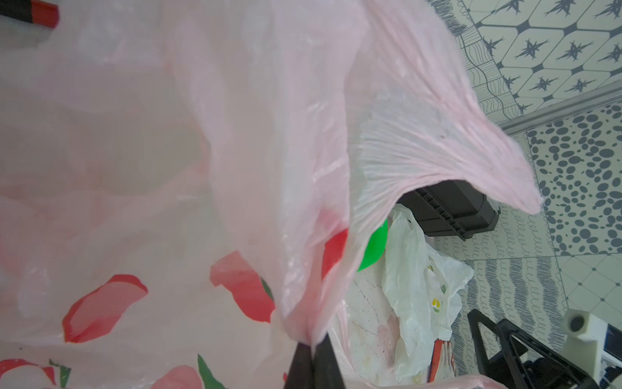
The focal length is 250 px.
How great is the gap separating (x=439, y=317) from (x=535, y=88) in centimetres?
54.9

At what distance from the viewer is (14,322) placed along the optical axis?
0.21 metres

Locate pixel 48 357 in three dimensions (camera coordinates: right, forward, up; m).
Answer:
(-0.221, 0.215, -0.129)

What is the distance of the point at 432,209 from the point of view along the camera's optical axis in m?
0.57

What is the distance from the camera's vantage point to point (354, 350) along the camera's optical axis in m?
0.45

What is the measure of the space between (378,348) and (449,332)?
16.0cm

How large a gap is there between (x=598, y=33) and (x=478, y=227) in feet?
1.32

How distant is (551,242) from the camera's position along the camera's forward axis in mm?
611

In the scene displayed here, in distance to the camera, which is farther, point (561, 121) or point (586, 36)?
point (561, 121)

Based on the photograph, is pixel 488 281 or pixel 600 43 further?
pixel 488 281

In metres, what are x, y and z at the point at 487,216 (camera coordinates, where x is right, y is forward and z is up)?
(0.409, 0.579, -0.048)

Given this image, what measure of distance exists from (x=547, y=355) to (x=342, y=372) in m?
0.24

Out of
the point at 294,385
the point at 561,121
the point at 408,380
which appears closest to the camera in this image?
the point at 294,385

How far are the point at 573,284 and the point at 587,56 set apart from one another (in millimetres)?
459

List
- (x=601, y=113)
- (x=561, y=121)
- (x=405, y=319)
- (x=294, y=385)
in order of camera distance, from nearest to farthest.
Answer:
(x=294, y=385), (x=405, y=319), (x=601, y=113), (x=561, y=121)

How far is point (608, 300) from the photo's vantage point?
0.52 m

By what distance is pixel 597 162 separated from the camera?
1.909 feet

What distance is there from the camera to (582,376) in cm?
24.5

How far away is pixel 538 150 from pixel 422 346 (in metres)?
0.59

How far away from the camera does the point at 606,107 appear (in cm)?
59.2

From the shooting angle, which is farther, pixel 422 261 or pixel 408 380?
pixel 408 380

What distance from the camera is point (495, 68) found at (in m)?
0.55

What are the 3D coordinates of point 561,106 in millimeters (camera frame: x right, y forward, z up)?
(637, 638, 209)
